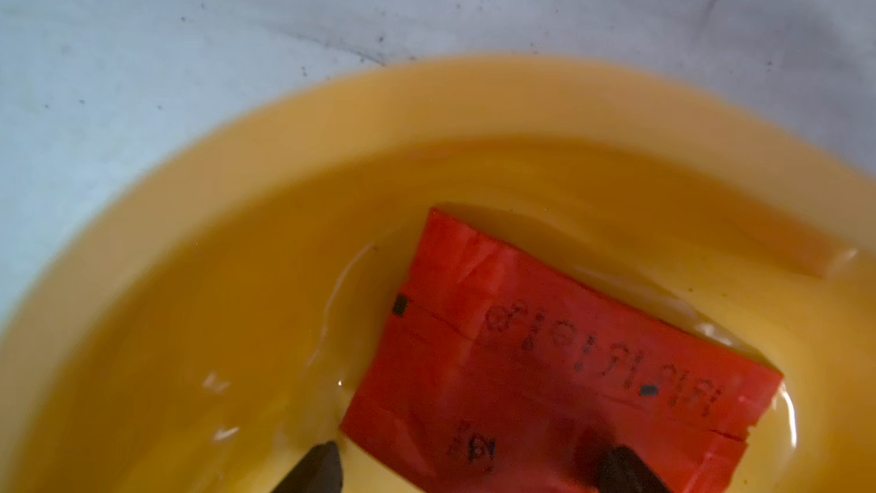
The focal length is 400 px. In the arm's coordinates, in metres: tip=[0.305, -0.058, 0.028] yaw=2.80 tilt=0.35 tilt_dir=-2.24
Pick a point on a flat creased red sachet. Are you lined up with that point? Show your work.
Flat creased red sachet: at (530, 362)
Where the gripper would land: (475, 468)
Offset right in the image ≈ 0.011 m
Offset up in the image ≈ 0.027 m
Image right, in the arm's axes = (cos(yaw), sin(yaw)) = (cos(2.80), sin(2.80)) = (-0.942, 0.335)
Image up, in the arm's axes = (-sin(yaw), cos(yaw)) = (-0.335, -0.942)
Move = offset right × image right + offset up × image up = 0.011 × (-0.942, 0.335) + 0.027 × (-0.335, -0.942) = (-0.019, -0.022) m
Target = tip + move = (0.305, -0.058) + (-0.019, -0.022) = (0.286, -0.080) m
Distance to move = √((-0.019)² + (-0.022)²) = 0.029 m
Lined up (within 0.02 m)? 0.029 ≥ 0.02, so no
